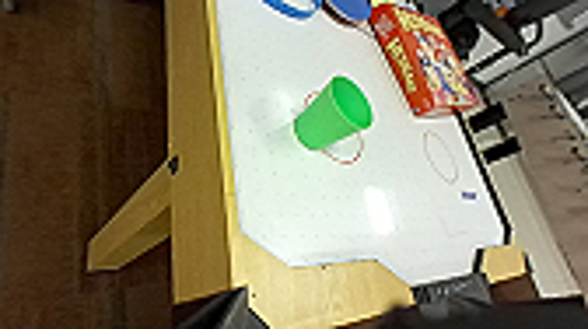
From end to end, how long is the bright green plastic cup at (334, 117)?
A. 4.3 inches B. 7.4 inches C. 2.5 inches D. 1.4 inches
A.
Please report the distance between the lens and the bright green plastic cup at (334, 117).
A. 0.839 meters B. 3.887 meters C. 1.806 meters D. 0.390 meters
D.
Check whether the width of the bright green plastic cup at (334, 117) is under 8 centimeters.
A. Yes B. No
A.
